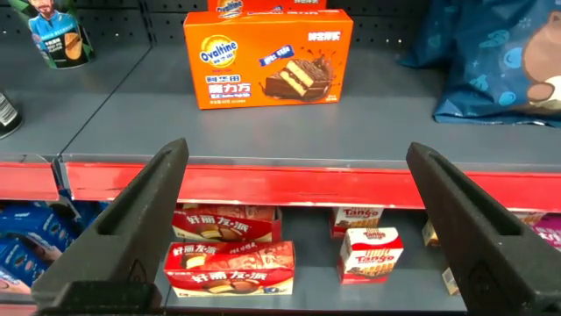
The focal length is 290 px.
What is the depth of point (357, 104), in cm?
38.2
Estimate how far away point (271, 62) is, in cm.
33.2
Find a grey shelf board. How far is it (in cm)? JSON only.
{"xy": [357, 132], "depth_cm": 33.4}
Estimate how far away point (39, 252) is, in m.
0.61
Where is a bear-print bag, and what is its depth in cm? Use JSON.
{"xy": [503, 84], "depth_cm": 30.5}
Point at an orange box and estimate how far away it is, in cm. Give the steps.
Position in the image: (267, 56)
Opposite edges: (190, 61), (347, 53)
Size in pixels = √((347 - 190)² + (61 - 53)²) = 157 px
Real size ≈ 18.0 cm
Depth = focal length · real size / size in pixels = 290 · 18.0 / 157 = 33.2 cm
